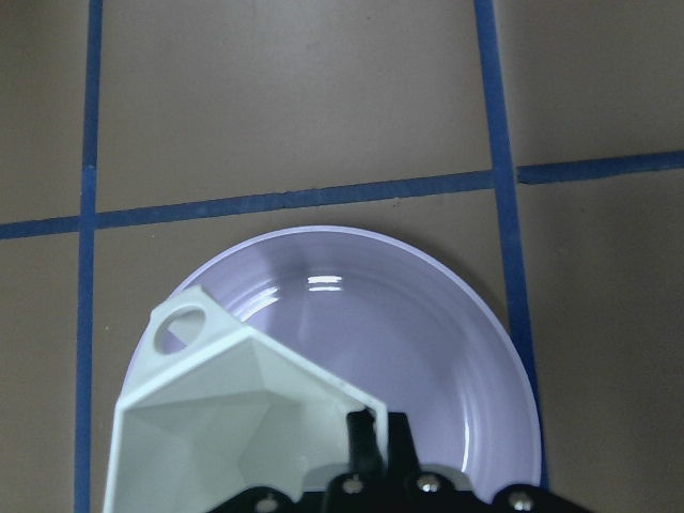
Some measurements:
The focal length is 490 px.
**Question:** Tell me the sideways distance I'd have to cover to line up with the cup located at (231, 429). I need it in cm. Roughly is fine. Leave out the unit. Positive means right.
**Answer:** -6

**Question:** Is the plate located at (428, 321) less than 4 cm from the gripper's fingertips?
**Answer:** no

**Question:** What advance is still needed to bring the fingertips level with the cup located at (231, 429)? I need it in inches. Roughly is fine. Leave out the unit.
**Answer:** 1

